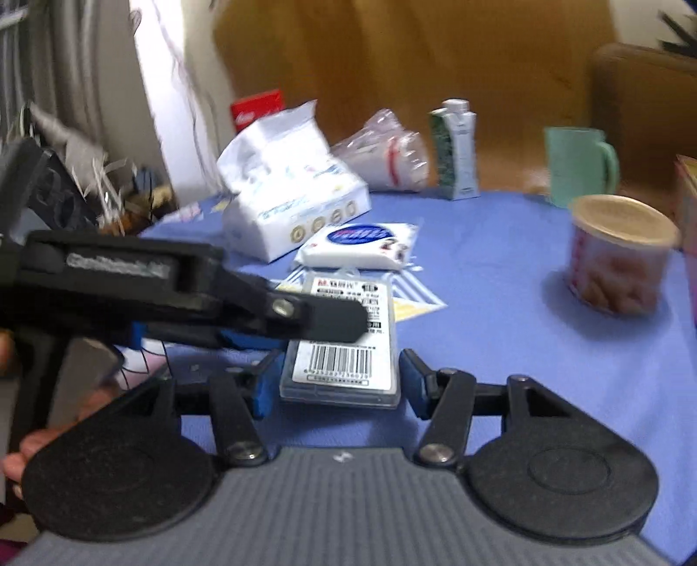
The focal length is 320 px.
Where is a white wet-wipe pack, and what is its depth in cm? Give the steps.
Pixel: (361, 246)
Endpoints: (304, 243), (412, 247)
Span in the image = √((412 - 304)² + (247 - 243)²) = 108 px
Actual span ≈ 9.1 cm
Distance = focal length · actual span / span in the image = 320 · 9.1 / 108 = 27.0 cm
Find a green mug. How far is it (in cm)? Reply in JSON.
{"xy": [579, 166], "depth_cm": 28.1}
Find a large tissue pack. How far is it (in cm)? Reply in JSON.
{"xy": [288, 192], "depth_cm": 30.4}
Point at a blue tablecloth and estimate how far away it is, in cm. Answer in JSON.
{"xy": [501, 348], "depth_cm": 15.8}
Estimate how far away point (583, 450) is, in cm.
4.6
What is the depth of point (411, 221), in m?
0.332
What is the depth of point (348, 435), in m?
0.135
